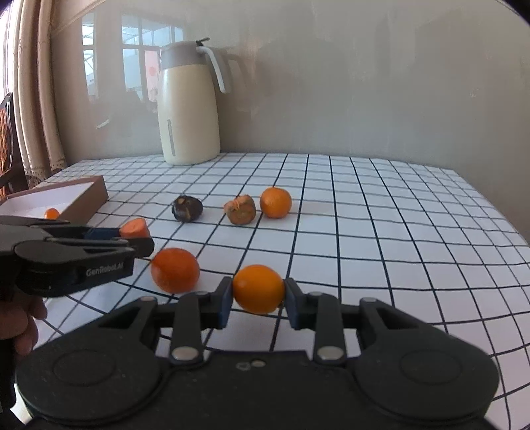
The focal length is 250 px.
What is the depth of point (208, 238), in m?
0.275
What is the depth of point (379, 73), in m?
0.414
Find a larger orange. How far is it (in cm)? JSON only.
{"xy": [175, 270], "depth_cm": 18.6}
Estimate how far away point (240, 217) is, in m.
0.284
